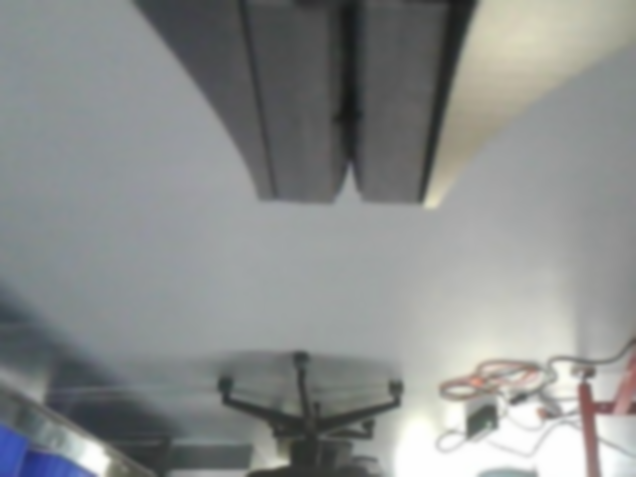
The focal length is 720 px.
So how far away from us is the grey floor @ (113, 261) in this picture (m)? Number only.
1.89
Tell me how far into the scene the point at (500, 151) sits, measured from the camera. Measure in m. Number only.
1.42
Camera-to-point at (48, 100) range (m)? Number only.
1.42
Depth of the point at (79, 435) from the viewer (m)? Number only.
2.21
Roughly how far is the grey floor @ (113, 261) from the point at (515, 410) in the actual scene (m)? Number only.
1.47
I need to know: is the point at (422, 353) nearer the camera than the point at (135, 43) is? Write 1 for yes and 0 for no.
0
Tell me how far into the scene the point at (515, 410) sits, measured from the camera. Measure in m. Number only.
2.49
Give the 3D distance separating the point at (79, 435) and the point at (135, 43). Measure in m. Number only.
1.38
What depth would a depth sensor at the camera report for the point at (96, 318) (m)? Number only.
2.18
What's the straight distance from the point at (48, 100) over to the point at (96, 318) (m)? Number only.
0.92
